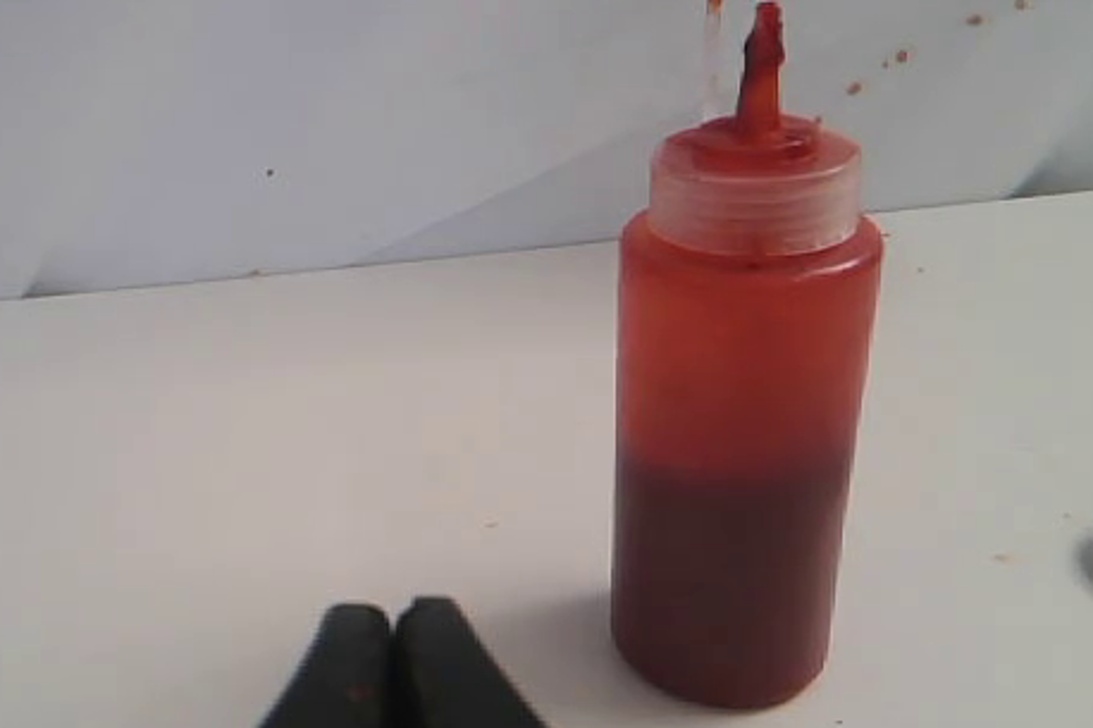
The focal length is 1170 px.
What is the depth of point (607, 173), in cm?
70.4
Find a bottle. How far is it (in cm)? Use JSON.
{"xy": [752, 256], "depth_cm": 30.2}
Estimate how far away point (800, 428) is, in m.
0.322
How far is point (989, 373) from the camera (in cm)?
53.5
